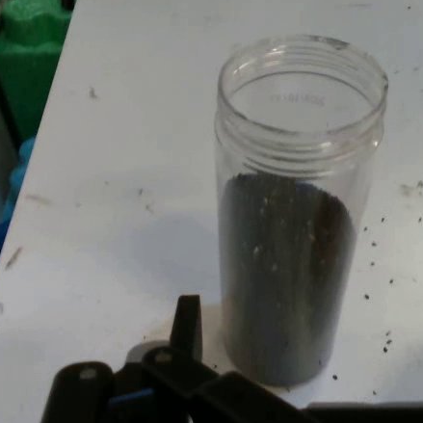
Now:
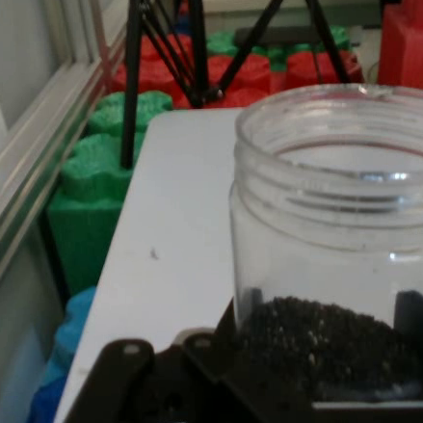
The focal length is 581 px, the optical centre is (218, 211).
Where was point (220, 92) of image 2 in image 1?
out of view
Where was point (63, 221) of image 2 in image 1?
[8, 65]
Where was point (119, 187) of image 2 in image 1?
[61, 30]
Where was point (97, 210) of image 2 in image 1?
[42, 54]
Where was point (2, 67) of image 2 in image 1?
out of view
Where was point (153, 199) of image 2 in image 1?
[93, 42]
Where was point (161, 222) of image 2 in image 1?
[100, 64]
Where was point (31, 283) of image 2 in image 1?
out of view
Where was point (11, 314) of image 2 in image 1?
out of view
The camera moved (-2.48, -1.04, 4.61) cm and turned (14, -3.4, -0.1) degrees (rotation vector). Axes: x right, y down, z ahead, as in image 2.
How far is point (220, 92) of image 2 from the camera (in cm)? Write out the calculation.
In image 1: out of view, so can't triangulate
Depth ≈ 87.4 cm
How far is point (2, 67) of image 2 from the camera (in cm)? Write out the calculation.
In image 1: out of view, so can't triangulate
Depth ≈ 77.3 cm
